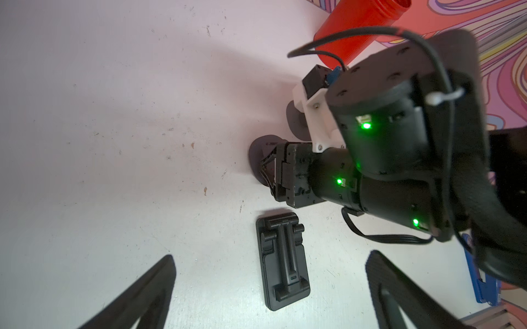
how far left-right is the black folded stand located at <285, 262> relative to the hand
A: right by 28 mm
B: left by 28 mm

A

Along the approach direction, how far is the black folded stand located at <285, 262> past the fingertips?
A: 106 mm
B: 230 mm
C: 49 mm

A

